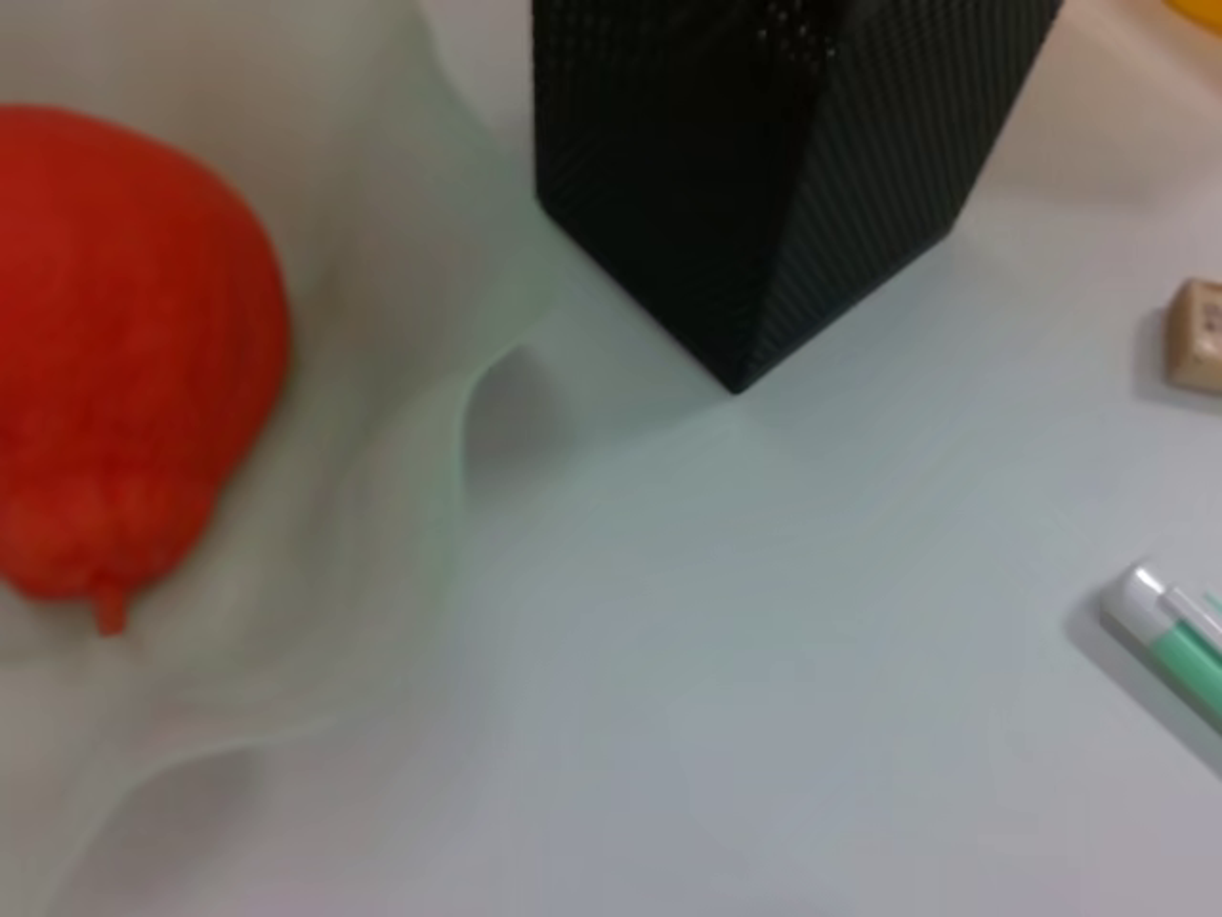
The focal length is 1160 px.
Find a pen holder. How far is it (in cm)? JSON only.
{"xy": [783, 155], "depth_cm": 19.3}
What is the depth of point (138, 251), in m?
0.200
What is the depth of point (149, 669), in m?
0.219
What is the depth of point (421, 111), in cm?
22.2
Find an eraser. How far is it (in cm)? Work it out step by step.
Pixel: (1201, 335)
Edges: (1192, 279), (1192, 390)
Apparent span = 390 - 279 = 111 px
True span ≈ 2.5 cm
Depth = focal length · true span / apparent span = 1160 · 2.5 / 111 = 26.1 cm
